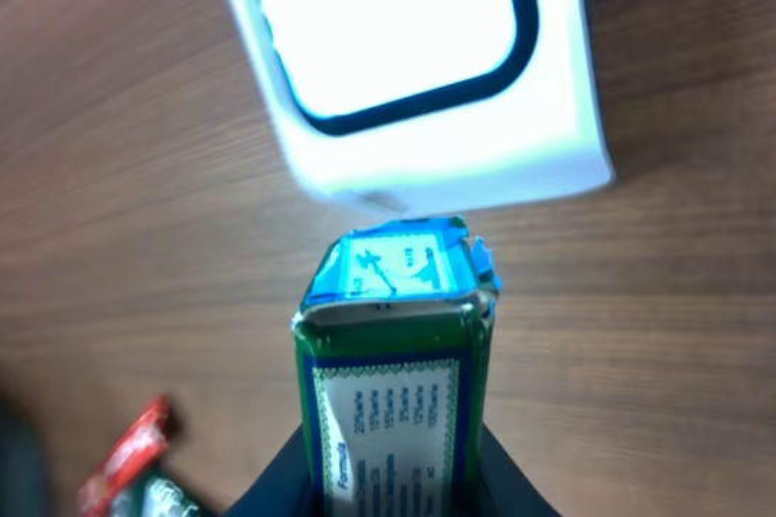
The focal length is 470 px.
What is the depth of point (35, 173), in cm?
36.7
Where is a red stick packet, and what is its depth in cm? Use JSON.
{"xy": [142, 444], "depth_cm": 29.6}
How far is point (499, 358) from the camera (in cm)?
18.6
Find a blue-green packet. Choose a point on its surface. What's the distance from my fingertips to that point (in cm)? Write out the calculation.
Where the fingertips would meet: pixel (394, 427), depth: about 9.5 cm
Blue-green packet: pixel (394, 318), depth: about 5.6 cm
Forward = object depth - fingertip depth = 5.6 - 9.5 = -3.9 cm
Right of the fingertips: about 0.0 cm
Down from the fingertips: about -2.7 cm
Total distance = sqrt(forward^2 + right^2 + down^2) = sqrt((-3.9)^2 + 0.0^2 + (-2.7)^2) = 4.7 cm
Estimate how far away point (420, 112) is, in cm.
12.3
